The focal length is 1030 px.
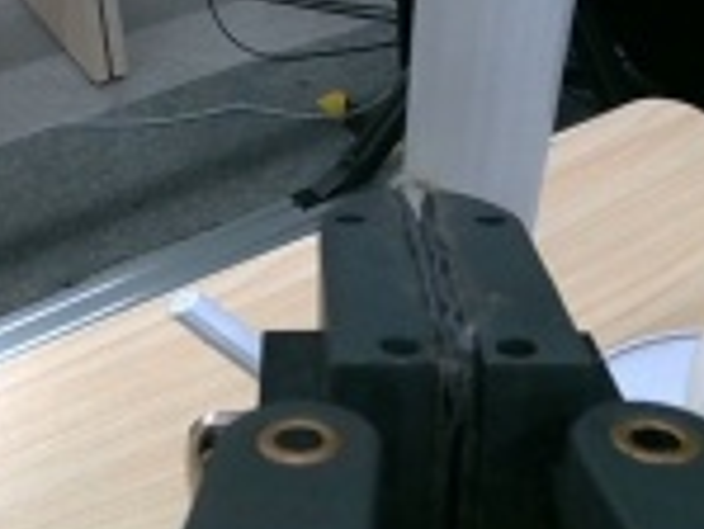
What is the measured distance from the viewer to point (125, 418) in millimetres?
389

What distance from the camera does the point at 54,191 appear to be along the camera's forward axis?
62.35 inches

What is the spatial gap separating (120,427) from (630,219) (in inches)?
9.65

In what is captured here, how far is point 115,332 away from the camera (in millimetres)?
422

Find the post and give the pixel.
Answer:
[489,30]

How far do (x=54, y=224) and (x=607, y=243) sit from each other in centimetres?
120.7

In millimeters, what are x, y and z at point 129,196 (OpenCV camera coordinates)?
(-345, -107, 1581)

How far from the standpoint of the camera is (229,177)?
5.309ft

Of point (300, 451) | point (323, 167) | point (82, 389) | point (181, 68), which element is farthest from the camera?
point (181, 68)

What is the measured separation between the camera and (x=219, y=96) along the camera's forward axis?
1.77m

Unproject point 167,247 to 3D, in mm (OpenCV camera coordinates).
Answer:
(-269, -26, 1495)

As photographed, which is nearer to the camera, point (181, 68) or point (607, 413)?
point (607, 413)

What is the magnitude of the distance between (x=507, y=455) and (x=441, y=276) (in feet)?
0.06

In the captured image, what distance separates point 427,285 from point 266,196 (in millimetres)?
1505

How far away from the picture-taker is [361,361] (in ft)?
0.27

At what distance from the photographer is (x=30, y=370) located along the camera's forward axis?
1.330 feet

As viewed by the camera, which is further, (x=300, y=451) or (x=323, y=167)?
(x=323, y=167)

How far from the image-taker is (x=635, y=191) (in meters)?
0.49
